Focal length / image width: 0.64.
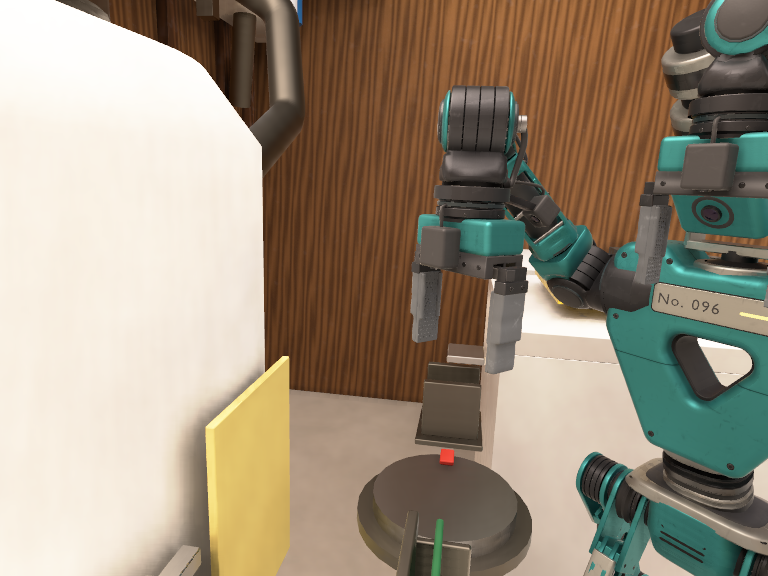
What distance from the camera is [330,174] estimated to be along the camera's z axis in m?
2.780

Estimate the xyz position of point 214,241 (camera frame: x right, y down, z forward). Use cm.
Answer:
(-15.6, -4.3, 46.2)

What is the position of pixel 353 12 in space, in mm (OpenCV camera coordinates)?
(-158, -1423, 2595)

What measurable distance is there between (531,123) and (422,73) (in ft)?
2.024

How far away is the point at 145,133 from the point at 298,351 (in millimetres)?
2709

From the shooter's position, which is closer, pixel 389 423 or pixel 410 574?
pixel 410 574

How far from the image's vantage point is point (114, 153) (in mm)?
365

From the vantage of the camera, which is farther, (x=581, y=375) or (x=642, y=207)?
(x=581, y=375)

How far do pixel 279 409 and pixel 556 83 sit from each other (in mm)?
2443

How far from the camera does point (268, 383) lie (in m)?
0.555

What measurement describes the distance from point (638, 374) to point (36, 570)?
29.37 inches

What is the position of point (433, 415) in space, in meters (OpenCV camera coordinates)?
(0.067, 0.172, 0.677)

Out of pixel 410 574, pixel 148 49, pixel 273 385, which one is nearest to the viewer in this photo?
pixel 410 574

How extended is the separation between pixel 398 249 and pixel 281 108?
1914 mm

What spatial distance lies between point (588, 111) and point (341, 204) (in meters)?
1.357

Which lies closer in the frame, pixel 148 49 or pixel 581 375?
pixel 148 49

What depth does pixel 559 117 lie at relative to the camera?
2.533 meters

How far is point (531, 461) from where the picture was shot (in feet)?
4.204

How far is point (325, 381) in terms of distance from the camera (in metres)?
3.033

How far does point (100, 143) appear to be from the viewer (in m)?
0.356

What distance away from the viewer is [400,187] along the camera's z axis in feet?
8.962

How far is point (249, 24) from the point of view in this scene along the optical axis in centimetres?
219.1

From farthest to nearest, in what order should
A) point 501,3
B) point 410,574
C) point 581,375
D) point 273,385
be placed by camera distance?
1. point 501,3
2. point 581,375
3. point 273,385
4. point 410,574
